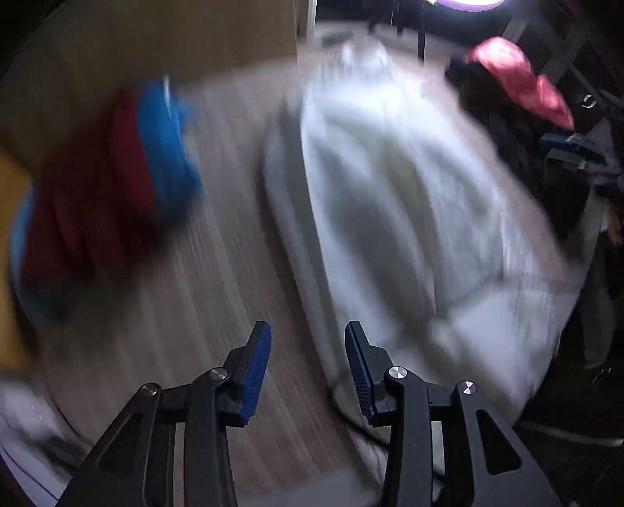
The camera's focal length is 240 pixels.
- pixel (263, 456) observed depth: 188 mm
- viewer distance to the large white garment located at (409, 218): 221 mm
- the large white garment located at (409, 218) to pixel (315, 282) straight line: 114 mm
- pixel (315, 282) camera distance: 230 mm
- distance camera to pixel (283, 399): 207 mm
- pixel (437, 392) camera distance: 67 mm
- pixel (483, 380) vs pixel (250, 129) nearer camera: pixel (483, 380)
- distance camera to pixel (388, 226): 223 mm
